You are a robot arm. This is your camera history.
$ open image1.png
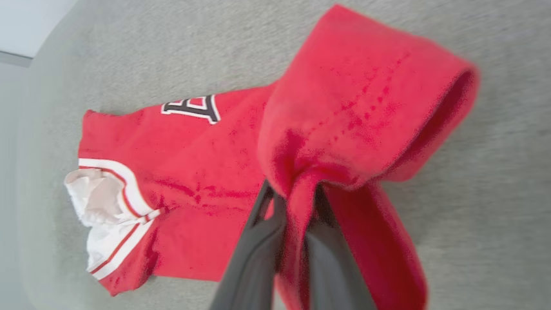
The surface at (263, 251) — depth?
~2.9 in.

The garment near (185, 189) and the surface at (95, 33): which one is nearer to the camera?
The garment near (185, 189).

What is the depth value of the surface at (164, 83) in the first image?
~11.4 in.

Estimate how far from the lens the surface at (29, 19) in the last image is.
~29.8 in.

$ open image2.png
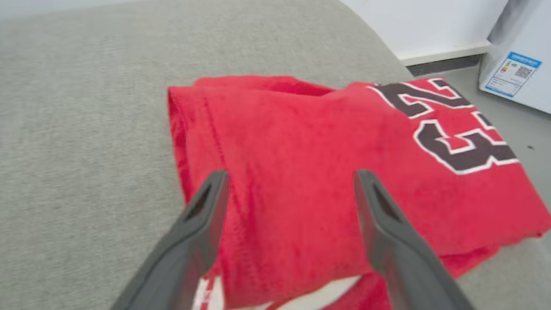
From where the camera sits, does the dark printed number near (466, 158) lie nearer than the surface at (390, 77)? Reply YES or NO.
YES.

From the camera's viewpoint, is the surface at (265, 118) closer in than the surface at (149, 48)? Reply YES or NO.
YES.

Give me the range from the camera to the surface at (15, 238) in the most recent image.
~6.6 in.

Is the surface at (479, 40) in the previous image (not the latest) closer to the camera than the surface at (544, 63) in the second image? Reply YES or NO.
YES.

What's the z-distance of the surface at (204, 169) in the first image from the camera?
~9.7 in.

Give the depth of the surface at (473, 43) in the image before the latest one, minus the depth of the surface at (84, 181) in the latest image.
-1.5 in.

